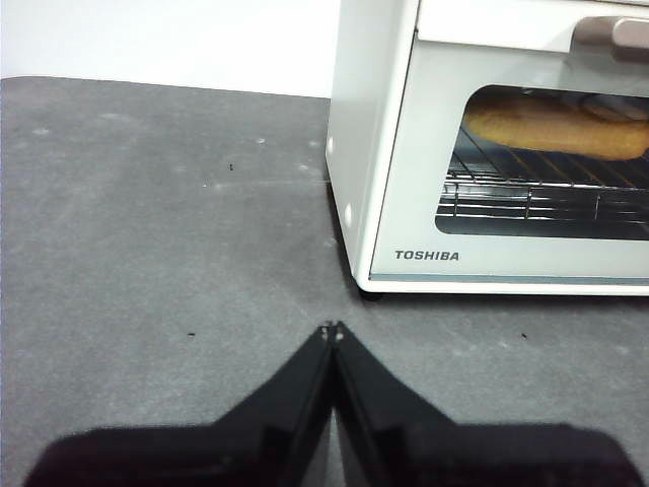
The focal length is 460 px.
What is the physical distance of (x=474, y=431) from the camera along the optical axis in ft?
0.182

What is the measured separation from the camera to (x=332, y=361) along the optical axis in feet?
0.350

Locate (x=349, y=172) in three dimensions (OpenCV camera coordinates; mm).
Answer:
(12, -49, 319)

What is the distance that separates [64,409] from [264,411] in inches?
7.70

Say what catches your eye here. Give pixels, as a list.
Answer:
- corn (554, 125)
- oven (476, 202)

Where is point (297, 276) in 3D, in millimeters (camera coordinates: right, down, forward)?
(-25, 24, 334)

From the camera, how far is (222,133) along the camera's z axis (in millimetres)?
546

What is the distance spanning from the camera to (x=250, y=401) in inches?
3.41

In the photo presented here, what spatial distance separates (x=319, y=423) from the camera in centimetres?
9.8

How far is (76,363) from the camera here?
0.251 meters

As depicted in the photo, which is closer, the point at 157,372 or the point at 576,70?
the point at 576,70

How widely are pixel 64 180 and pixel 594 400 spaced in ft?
1.454

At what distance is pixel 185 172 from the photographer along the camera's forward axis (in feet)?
1.481

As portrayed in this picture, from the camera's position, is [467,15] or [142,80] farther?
[142,80]

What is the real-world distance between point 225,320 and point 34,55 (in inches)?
22.82

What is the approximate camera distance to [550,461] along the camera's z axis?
0.051 m

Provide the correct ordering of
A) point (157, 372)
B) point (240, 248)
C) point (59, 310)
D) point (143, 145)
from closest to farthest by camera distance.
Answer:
point (157, 372) < point (59, 310) < point (240, 248) < point (143, 145)

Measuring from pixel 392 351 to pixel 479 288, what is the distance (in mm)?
69
